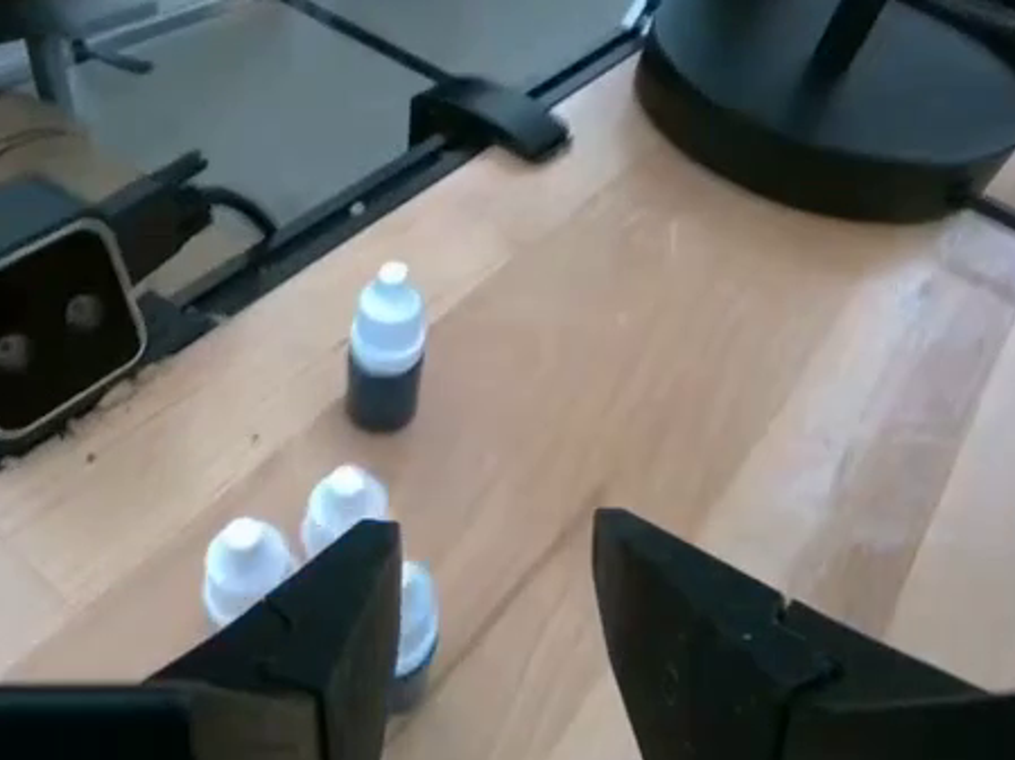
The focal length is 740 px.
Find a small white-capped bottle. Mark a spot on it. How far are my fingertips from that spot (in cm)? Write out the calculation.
Where the fingertips would meet: pixel (500, 537), depth ≈ 10.9 cm
Small white-capped bottle: pixel (252, 564), depth ≈ 12.3 cm
Ahead = object depth - fingertip depth = 12.3 - 10.9 = 1.4 cm
Right of the fingertips ≈ -4.0 cm
Down from the fingertips ≈ 0.7 cm
Distance = sqrt(ahead^2 + right^2 + down^2) = sqrt(1.4^2 + (-4.0)^2 + 0.7^2) = 4.3 cm
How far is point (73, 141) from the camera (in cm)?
60.6
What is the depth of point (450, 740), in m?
0.148
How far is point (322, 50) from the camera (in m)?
1.987
